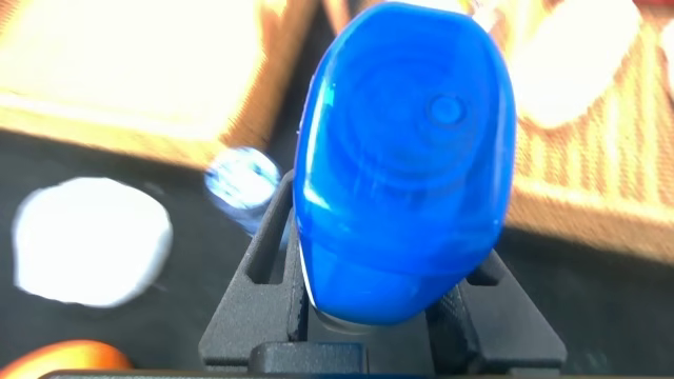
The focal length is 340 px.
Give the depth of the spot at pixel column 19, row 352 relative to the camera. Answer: 27.5 centimetres
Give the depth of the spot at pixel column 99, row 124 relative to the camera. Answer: 28.0 centimetres
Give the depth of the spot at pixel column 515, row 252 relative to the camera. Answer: 26.7 centimetres
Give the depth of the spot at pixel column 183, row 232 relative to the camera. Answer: 30.2 centimetres
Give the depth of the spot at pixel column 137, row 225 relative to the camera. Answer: 27.0 centimetres
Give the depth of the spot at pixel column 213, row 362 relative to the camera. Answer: 7.2 centimetres
